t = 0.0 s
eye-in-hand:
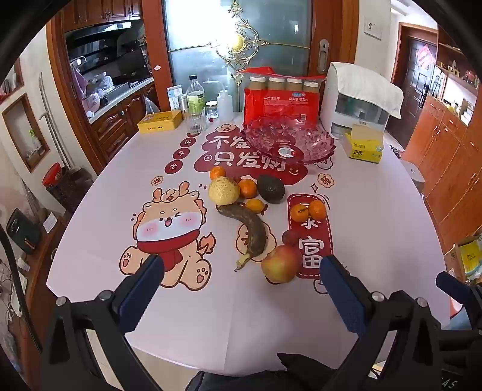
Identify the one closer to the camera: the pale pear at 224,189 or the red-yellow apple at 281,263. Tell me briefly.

the red-yellow apple

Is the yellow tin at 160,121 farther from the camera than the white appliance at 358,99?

Yes

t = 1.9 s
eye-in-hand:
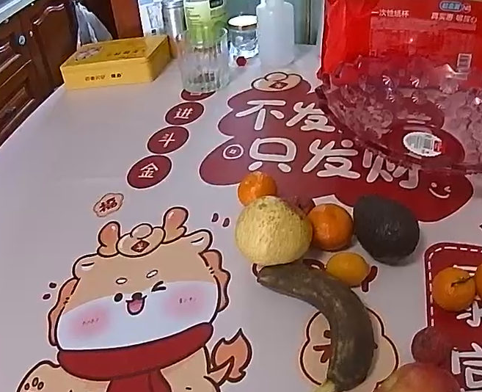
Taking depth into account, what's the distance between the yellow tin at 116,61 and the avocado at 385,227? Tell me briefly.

approx 557 mm

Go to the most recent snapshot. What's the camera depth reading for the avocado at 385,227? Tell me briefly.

Approximately 380 mm.

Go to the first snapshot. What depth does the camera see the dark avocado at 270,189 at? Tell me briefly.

Maybe 388 mm.

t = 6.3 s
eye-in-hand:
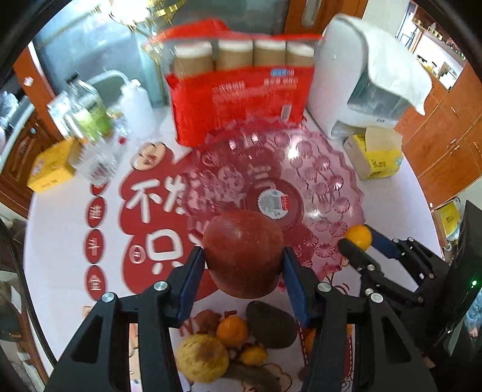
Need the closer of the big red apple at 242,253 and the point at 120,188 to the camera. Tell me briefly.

I'd say the big red apple at 242,253.

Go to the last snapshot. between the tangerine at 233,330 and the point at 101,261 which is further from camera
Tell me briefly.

The point at 101,261, I'd say.

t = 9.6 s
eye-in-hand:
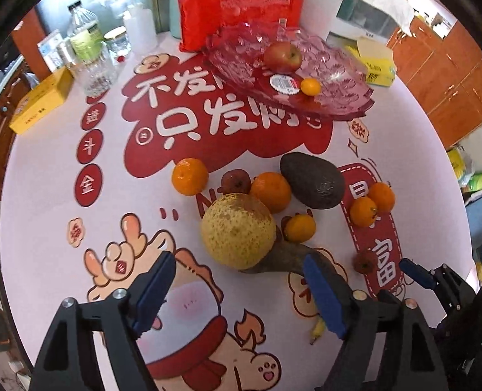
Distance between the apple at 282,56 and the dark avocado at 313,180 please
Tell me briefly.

The distance is about 223 mm.

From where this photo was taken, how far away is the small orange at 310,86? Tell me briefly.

273 mm from the camera.

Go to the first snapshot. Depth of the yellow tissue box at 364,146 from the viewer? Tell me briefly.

Somewhere near 497 mm.

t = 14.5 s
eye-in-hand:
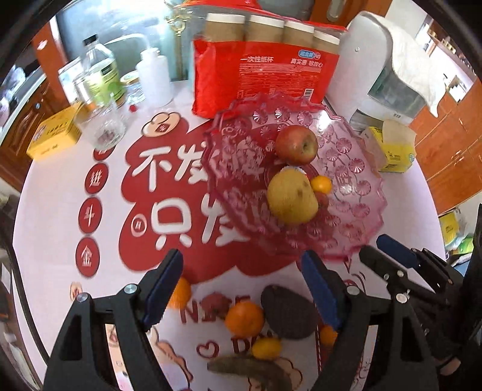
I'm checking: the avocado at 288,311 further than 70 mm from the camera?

Yes

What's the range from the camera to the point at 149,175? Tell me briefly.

That's 262 mm.

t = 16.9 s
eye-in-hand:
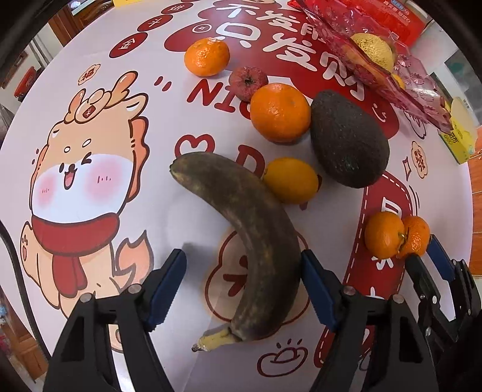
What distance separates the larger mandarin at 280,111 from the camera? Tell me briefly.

It's about 106 mm away.

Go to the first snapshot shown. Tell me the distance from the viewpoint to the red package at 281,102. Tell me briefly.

560 mm, roughly.

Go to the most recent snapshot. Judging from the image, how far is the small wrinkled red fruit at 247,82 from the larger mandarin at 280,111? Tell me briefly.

I'd say 41 mm.

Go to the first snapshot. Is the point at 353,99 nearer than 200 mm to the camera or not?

No

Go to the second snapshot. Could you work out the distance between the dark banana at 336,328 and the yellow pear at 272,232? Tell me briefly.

They're about 94 mm apart.

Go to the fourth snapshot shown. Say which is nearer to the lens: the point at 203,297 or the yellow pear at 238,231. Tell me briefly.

The yellow pear at 238,231, it seems.

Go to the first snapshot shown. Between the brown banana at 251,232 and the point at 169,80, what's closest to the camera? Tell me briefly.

It looks like the brown banana at 251,232 is nearer.

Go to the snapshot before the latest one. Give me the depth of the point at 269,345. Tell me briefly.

The depth is 171 mm.

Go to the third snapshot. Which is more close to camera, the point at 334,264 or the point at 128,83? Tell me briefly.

Should be the point at 334,264.

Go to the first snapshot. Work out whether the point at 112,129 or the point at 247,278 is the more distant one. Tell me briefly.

The more distant is the point at 112,129.

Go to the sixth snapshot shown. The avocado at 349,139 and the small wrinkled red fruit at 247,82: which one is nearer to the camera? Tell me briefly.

That's the avocado.

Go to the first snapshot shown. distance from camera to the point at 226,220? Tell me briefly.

Depth: 395 mm.

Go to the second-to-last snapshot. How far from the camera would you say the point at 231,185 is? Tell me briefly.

It's about 221 mm away.

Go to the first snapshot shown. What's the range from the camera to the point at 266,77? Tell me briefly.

Somewhere near 518 mm.

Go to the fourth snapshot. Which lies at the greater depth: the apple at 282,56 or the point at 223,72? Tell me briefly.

The apple at 282,56 is the more distant one.

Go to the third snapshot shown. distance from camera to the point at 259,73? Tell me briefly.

Close to 240 mm.

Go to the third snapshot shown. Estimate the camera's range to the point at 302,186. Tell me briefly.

324 mm, roughly.

